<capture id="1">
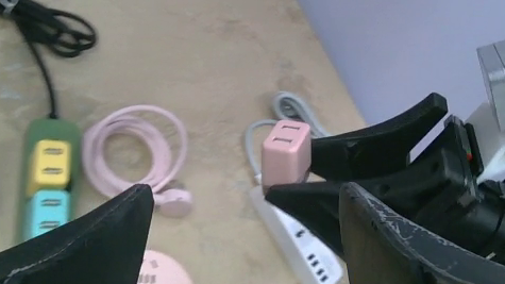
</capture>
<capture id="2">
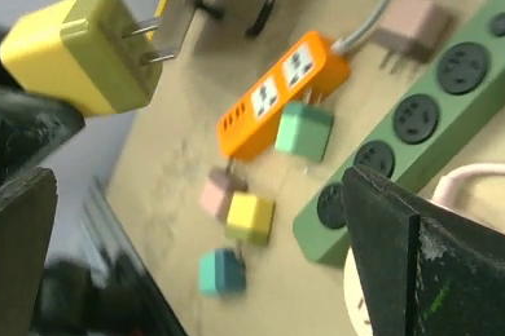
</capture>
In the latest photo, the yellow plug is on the left.
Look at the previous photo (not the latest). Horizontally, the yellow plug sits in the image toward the left.
